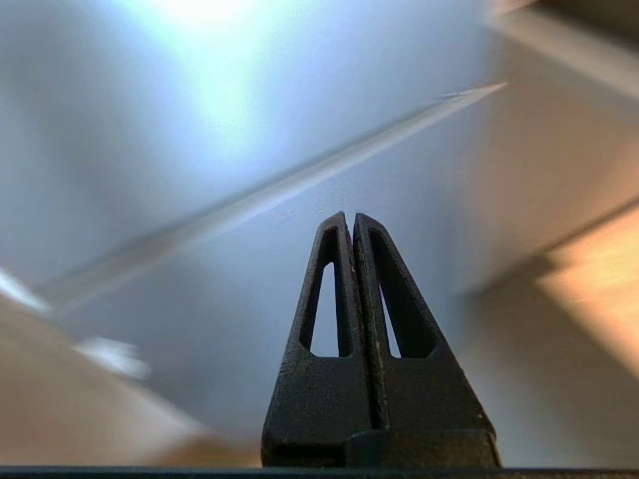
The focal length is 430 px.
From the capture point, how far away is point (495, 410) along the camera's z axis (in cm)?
104.3

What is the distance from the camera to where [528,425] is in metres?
1.01

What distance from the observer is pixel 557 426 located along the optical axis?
1.00 m

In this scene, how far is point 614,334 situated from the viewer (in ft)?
3.60

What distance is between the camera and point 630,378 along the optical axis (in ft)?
3.37

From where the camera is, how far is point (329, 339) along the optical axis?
2.392 feet

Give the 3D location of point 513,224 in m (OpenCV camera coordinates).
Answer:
(0.372, -0.029, 0.825)

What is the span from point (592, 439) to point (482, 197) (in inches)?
26.75

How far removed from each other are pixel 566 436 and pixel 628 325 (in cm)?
34.6

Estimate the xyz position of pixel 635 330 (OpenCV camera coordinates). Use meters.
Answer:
(0.806, 0.232, 1.090)

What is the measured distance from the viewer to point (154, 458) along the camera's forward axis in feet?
3.08

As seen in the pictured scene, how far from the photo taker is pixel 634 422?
97.1 centimetres

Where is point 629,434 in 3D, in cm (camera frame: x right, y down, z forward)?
(69.7, 44.0, 95.9)

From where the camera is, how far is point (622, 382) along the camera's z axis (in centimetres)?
102.5

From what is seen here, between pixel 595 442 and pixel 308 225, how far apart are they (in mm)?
893
